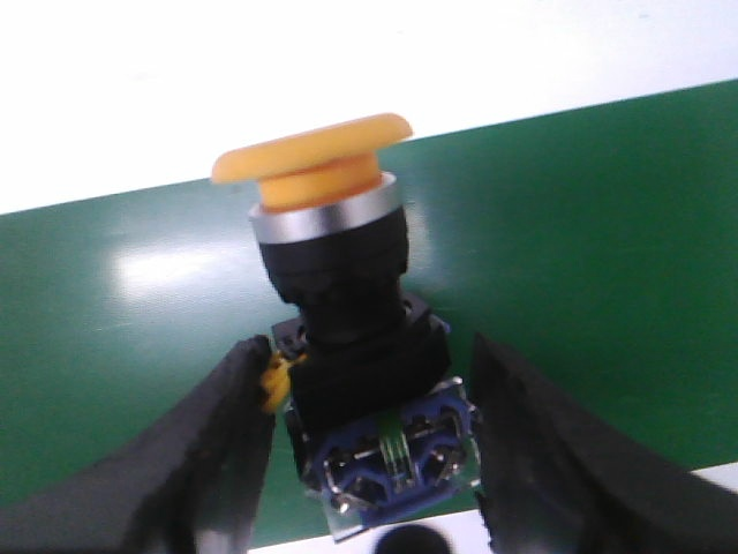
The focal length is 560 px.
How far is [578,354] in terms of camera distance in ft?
0.749

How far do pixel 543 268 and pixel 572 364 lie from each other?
0.133ft

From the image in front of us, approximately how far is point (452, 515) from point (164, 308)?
5.69 inches

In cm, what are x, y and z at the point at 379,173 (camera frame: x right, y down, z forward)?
(0.2, -1.6, 11.9)

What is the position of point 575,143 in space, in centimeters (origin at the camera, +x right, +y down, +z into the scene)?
(8.0, -4.2, 22.0)

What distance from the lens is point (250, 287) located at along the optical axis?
0.227m

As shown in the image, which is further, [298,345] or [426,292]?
[426,292]

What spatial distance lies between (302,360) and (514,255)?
0.131m

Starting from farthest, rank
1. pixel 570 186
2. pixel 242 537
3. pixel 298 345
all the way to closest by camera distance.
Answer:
pixel 570 186 > pixel 298 345 > pixel 242 537

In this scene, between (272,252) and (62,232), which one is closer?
(272,252)

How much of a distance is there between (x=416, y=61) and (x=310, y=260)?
0.155m

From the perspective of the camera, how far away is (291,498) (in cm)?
23.3

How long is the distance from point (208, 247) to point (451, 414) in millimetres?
138

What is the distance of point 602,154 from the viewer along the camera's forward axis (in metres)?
0.219

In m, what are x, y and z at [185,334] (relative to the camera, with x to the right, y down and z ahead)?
(-0.074, 0.033, 0.228)

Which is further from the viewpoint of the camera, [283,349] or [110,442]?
[110,442]

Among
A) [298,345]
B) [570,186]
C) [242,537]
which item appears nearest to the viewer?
[242,537]

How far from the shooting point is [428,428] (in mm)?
120

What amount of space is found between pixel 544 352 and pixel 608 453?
15.6 centimetres

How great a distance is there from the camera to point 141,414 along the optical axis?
8.98 inches

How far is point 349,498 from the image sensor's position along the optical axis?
0.119 metres

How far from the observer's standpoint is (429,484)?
12.1cm

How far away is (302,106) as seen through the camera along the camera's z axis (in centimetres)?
24.0
